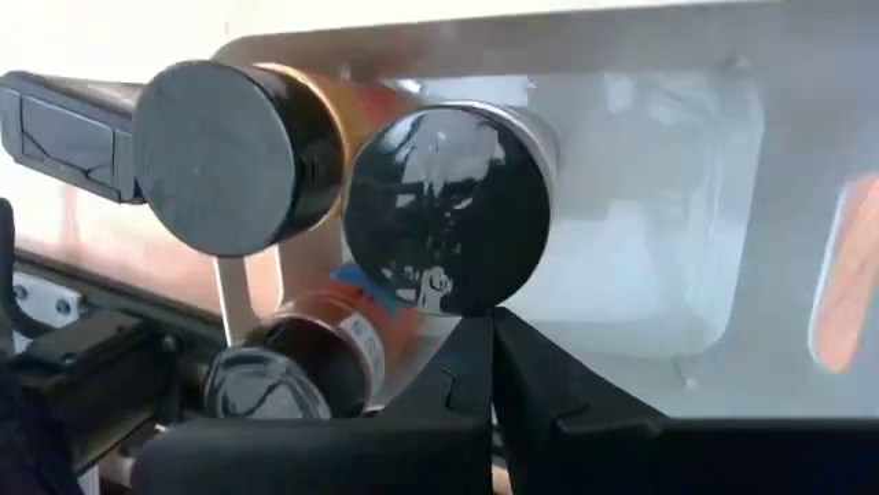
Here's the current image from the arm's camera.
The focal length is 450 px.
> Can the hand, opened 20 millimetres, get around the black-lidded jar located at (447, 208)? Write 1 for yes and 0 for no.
0
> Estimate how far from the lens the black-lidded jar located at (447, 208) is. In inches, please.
3.6
